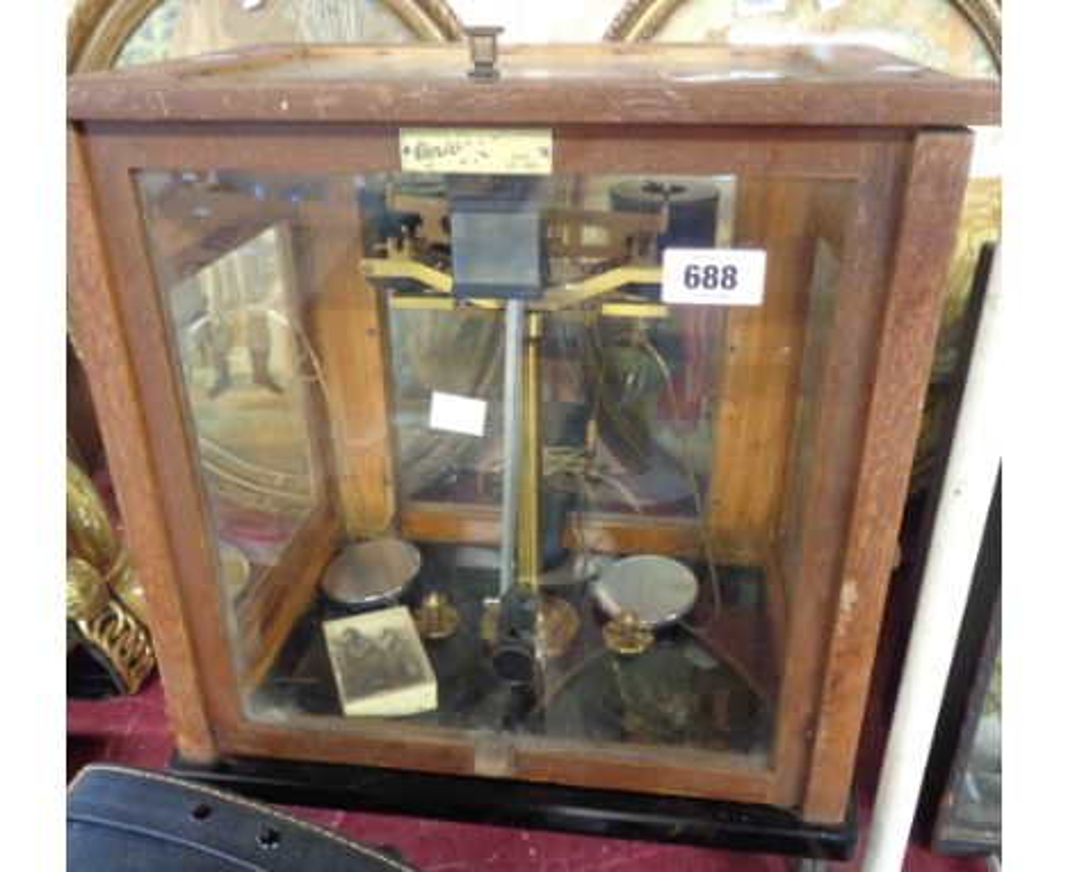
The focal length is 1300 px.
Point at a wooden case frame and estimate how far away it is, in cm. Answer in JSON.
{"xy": [843, 430], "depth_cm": 57.1}
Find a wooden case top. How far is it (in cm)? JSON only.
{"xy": [532, 85], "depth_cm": 52.1}
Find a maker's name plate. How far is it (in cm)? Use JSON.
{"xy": [475, 151], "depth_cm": 53.5}
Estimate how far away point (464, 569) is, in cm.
79.5
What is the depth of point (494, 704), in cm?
71.2
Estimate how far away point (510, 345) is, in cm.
66.8
